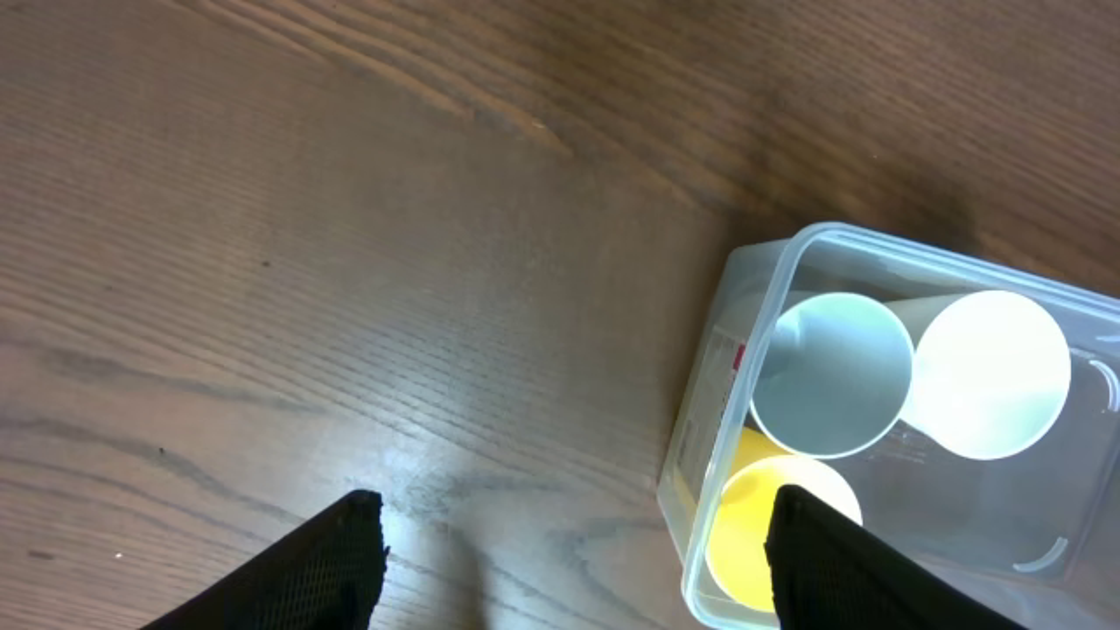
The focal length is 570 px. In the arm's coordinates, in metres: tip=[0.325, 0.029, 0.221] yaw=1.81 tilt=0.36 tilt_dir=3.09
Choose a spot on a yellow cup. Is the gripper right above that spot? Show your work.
Yellow cup: pixel (767, 469)
Spot straight below the gripper: (520, 329)
Gap right in the image: about 0.120 m
Gap up in the image: about -0.061 m
Image right, in the arm's axes = (cos(yaw), sin(yaw)) = (cos(1.81), sin(1.81)) = (-0.237, 0.972)
Image up, in the arm's axes = (-sin(yaw), cos(yaw)) = (-0.972, -0.237)
Move = gap right * image right + gap up * image up = 0.120 * (-0.237, 0.972) + (-0.061) * (-0.972, -0.237) = (0.031, 0.131) m
New position = tip + move = (0.325, 0.029) + (0.031, 0.131) = (0.356, 0.160) m
Length of the move = sqrt(0.031^2 + 0.131^2) = 0.135 m
Lined up (within 0.02 m)? 0.135 >= 0.02, so no
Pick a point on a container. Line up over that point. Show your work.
Container: pixel (1005, 524)
Spot straight below the gripper: (520, 329)
Gap right in the image: about 0.321 m
Gap up in the image: about -0.131 m
Image right, in the arm's axes = (cos(yaw), sin(yaw)) = (cos(1.81), sin(1.81)) = (-0.237, 0.972)
Image up, in the arm's axes = (-sin(yaw), cos(yaw)) = (-0.972, -0.237)
Move = gap right * image right + gap up * image up = 0.321 * (-0.237, 0.972) + (-0.131) * (-0.972, -0.237) = (0.051, 0.343) m
New position = tip + move = (0.325, 0.029) + (0.051, 0.343) = (0.376, 0.372) m
Length of the move = sqrt(0.051^2 + 0.343^2) = 0.347 m
Lined up already (within 0.02 m)? 0.347 >= 0.02, so no
